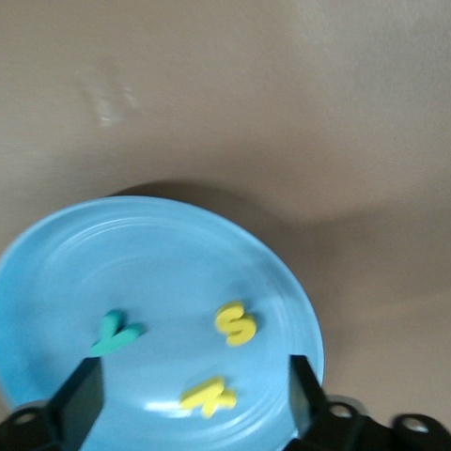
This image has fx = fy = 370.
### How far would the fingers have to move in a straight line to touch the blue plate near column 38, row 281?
About 11.2 cm.

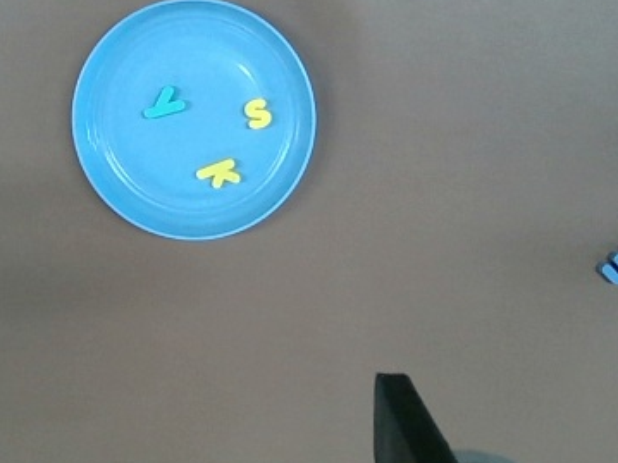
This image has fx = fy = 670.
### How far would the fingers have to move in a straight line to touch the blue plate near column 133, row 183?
About 40.7 cm.

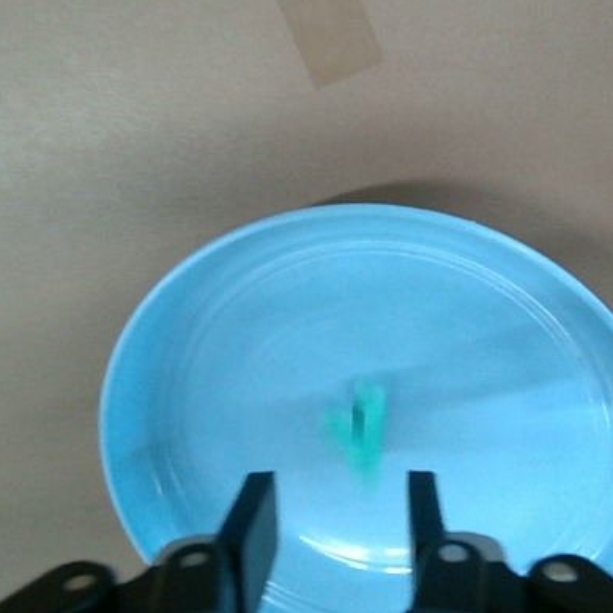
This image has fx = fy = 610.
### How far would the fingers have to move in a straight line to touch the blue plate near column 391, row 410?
About 5.9 cm.

